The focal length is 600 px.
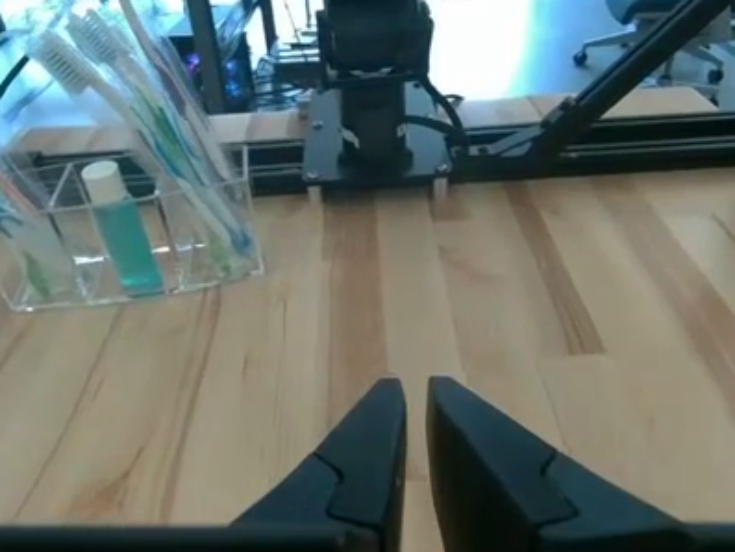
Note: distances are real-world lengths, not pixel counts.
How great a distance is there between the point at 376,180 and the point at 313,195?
0.056 m

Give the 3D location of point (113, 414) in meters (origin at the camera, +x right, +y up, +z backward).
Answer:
(-0.146, -0.079, -0.341)

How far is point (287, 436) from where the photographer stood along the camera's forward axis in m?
0.322

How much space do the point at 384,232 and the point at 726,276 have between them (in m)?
0.244

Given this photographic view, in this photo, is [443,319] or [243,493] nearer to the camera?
[243,493]

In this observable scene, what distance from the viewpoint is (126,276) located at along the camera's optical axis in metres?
0.416

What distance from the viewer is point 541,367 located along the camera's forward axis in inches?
13.80

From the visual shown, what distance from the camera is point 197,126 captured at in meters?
0.381

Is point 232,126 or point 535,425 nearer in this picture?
point 535,425

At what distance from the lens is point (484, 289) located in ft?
1.352

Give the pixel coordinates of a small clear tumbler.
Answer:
(123,236)

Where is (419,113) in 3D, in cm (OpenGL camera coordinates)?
(4.7, 14.6, -54.6)

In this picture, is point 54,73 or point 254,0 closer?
point 54,73

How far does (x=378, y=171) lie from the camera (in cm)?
50.4

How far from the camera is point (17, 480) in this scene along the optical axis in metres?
0.307

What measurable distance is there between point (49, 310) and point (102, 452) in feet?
0.487

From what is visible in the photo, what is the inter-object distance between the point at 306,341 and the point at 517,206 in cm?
22.0

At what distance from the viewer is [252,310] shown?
0.407 m
